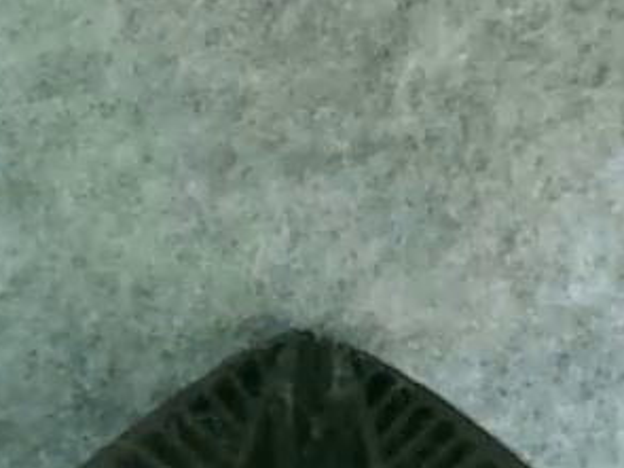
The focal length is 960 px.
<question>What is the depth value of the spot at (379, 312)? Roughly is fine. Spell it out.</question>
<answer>One hundred forty-nine millimetres.</answer>
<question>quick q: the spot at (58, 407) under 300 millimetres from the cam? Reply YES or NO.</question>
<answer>YES.</answer>
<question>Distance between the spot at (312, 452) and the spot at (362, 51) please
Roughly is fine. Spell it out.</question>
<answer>Sixty-six millimetres.</answer>
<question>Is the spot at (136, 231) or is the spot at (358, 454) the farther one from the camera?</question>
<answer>The spot at (136, 231).</answer>
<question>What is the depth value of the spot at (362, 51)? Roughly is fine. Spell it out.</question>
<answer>One hundred fifty-three millimetres.</answer>
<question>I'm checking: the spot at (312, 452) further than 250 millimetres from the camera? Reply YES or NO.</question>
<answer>NO.</answer>
